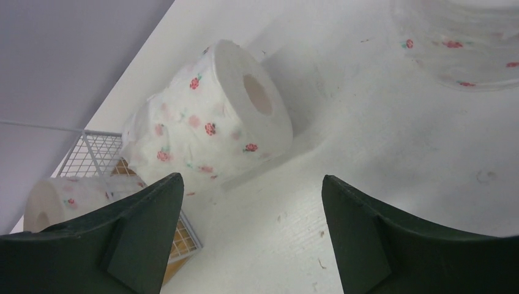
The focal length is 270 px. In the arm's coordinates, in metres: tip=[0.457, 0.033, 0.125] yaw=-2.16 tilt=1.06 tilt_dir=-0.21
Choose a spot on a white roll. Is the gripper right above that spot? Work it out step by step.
White roll: at (210, 128)
Spot straight below the gripper: (322, 173)
Offset right in the image ~ -0.047 m
Offset up in the image ~ 0.035 m
Image right, in the arm's axes = (cos(yaw), sin(yaw)) = (cos(-2.16), sin(-2.16)) = (-0.556, -0.831)
Image up, in the arm's axes = (-sin(yaw), cos(yaw)) = (0.831, -0.556)
Move = offset right * image right + offset up * image up = -0.047 * (-0.556, -0.831) + 0.035 * (0.831, -0.556) = (0.055, 0.020) m
Goal = tip + move = (0.457, 0.033) + (0.055, 0.020) = (0.512, 0.053) m
Distance to move = sqrt(0.055**2 + 0.020**2) = 0.059 m
Lined up (within 0.02 m)? 0.059 >= 0.02, so no
